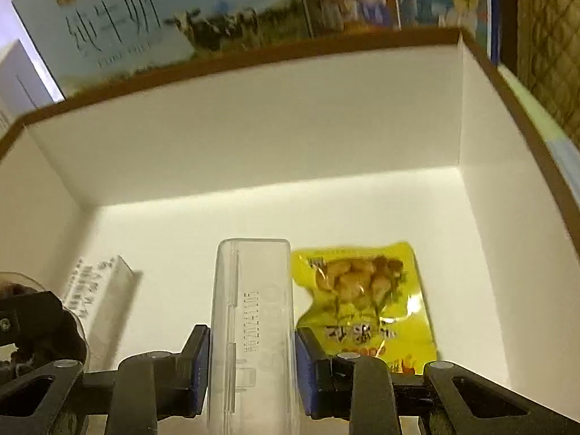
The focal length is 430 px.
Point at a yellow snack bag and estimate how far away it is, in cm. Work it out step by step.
Pixel: (368, 307)
Endpoints: (302, 315), (425, 306)
Span in pixels = sqrt((425 - 302)^2 + (315 - 306)^2) = 123 px
Physical span: about 6.9 cm
Distance = focal length * physical span / span in pixels = 430 * 6.9 / 123 = 24.1 cm
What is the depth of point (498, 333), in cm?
21.0
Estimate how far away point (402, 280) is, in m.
0.232
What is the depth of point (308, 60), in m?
0.250
